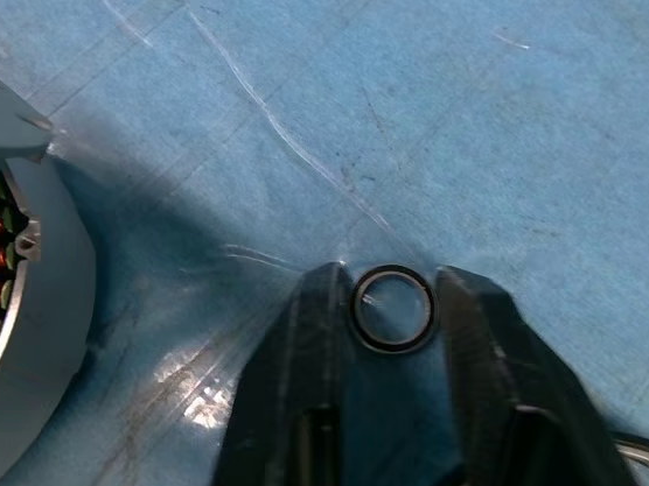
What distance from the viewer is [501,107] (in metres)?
0.123

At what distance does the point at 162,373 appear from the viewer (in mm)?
103

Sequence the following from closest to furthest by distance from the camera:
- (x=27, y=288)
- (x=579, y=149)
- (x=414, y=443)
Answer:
(x=27, y=288)
(x=414, y=443)
(x=579, y=149)

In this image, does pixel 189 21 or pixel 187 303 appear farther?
pixel 189 21

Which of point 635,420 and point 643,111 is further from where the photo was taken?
point 643,111

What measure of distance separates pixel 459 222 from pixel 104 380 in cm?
9.0

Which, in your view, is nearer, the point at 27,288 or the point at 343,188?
the point at 27,288

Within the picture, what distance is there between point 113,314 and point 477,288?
80 millimetres

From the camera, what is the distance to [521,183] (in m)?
0.117

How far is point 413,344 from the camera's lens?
10.5 centimetres

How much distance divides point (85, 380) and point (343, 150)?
8.0 centimetres

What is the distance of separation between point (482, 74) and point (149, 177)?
9.3 centimetres

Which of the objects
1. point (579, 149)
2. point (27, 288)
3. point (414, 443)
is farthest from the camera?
point (579, 149)

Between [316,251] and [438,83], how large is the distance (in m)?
0.058

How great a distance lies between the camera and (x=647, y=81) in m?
0.127

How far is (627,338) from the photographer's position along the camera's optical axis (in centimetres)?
10.8

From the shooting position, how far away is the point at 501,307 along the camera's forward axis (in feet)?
0.248

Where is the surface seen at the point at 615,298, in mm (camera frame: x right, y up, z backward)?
(71, -14, -110)

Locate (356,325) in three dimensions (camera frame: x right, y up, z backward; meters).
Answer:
(0.007, -0.019, -0.106)

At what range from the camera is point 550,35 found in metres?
0.130

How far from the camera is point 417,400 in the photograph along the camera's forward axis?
10.2 cm

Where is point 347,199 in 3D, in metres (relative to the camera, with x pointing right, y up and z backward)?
(0.006, 0.011, -0.115)

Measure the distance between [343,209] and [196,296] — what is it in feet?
0.133
